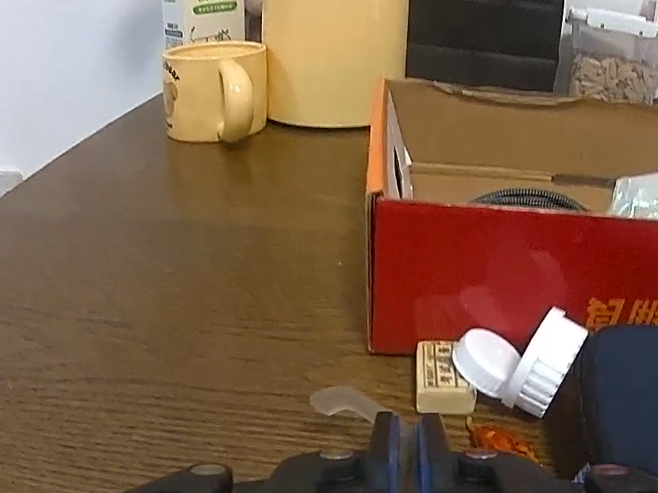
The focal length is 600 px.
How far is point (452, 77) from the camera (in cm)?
63.8
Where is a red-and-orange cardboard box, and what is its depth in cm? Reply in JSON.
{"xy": [455, 265], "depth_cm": 22.7}
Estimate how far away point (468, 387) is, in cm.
21.8
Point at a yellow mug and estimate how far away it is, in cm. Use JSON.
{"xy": [213, 82], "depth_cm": 45.5}
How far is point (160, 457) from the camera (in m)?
0.192
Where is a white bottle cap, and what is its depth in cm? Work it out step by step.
Position in the image: (552, 351)
Endpoints: (520, 408), (569, 320)
Size in pixels = √((569 - 520)² + (408 - 320)²) = 101 px
Actual size ≈ 3.6 cm
Distance = focal length × actual size / size in pixels = 600 × 3.6 / 101 = 21.4 cm
